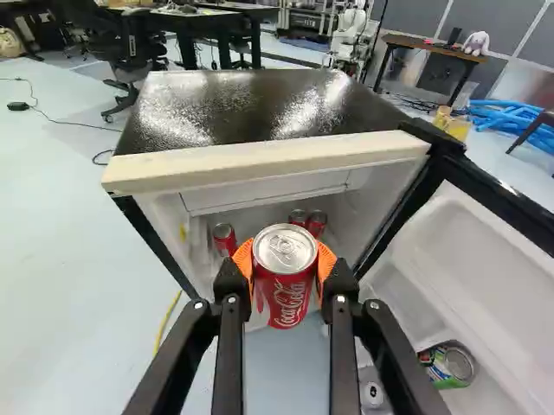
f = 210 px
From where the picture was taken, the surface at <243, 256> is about 15.7cm away.
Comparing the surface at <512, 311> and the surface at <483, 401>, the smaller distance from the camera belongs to the surface at <512, 311>.
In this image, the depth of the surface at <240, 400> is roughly 7.9cm.
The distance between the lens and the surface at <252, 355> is 76.1cm.
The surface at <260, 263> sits 14.1cm from the camera.
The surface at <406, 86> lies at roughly 271.9cm from the camera.
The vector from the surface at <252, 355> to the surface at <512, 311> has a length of 75.8cm.
